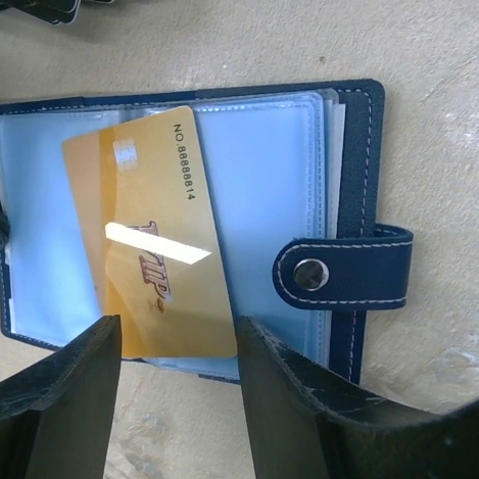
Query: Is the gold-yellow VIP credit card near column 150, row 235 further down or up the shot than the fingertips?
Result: Up.
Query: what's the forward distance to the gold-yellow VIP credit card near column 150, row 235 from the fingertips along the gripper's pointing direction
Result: 3.0 centimeters.
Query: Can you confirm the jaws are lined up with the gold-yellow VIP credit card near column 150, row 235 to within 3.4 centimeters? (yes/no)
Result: Yes.
